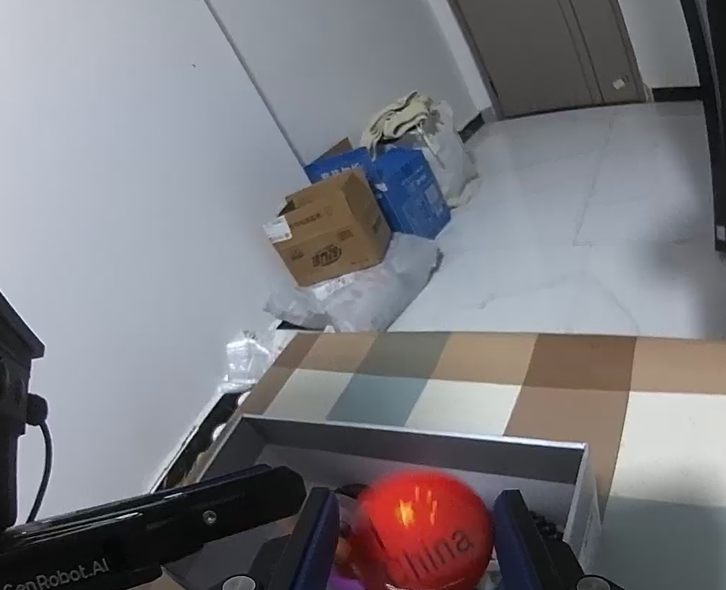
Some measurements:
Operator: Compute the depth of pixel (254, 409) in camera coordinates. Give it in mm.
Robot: about 342 millimetres
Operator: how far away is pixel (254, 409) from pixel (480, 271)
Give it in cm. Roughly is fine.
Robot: about 91 centimetres
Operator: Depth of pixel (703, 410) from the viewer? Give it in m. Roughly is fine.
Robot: about 0.16 metres
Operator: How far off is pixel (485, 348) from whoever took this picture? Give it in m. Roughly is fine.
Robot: about 0.28 metres
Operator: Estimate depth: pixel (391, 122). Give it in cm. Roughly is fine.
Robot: about 134 centimetres
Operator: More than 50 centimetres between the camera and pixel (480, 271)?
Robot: yes
